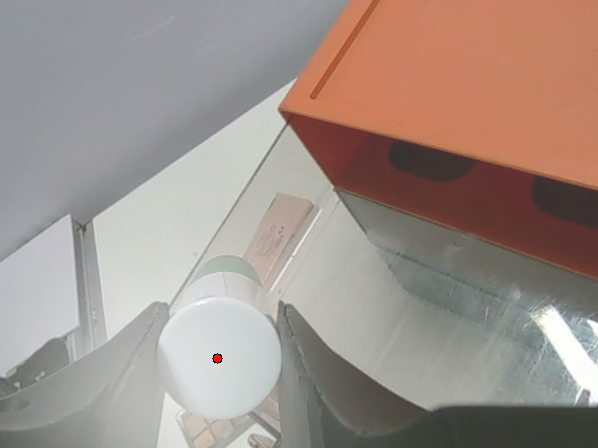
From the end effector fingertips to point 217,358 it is 3.1 cm.
